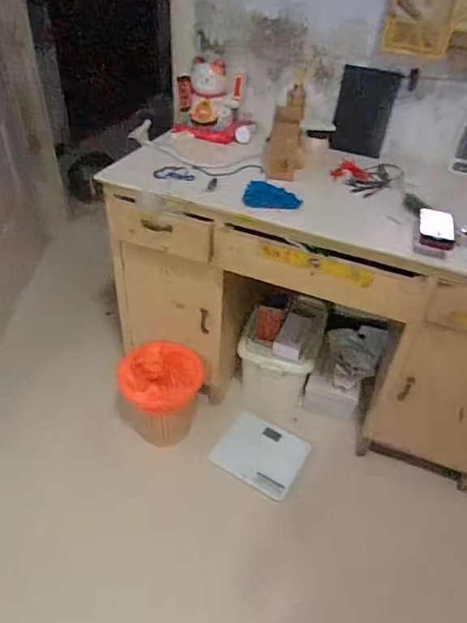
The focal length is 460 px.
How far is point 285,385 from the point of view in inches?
70.85

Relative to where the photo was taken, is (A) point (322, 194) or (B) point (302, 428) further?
(B) point (302, 428)

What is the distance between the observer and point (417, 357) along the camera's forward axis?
1343 millimetres

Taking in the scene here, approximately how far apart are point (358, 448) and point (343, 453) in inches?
2.46

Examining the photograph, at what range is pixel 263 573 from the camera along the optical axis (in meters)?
1.51

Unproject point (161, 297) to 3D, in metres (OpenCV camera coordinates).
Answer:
(-0.241, -0.047, 1.561)

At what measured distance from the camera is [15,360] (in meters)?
2.10

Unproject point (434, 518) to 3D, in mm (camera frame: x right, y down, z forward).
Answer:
(718, 738, 1623)

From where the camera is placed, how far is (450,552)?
1.57 m

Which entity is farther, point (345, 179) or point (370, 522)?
point (370, 522)

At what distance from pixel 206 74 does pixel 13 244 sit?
1118mm

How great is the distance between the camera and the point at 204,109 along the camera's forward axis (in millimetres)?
1669

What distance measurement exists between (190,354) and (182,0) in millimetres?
1266

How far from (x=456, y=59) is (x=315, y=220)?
68.2cm

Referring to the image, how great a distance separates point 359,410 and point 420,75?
1169 mm

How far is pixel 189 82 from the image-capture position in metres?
1.67

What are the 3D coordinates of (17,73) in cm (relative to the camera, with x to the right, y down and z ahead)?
(-96.4, -106.2, 210.2)

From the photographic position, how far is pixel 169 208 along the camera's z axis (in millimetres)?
1300

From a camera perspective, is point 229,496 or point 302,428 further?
point 302,428

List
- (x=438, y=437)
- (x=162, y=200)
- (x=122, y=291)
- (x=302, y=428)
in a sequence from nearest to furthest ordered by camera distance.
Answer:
(x=162, y=200) → (x=438, y=437) → (x=122, y=291) → (x=302, y=428)

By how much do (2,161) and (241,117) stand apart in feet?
3.56

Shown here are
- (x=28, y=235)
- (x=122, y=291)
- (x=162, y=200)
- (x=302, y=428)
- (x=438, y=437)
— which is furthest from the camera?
(x=28, y=235)

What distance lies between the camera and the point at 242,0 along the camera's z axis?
1.60 meters
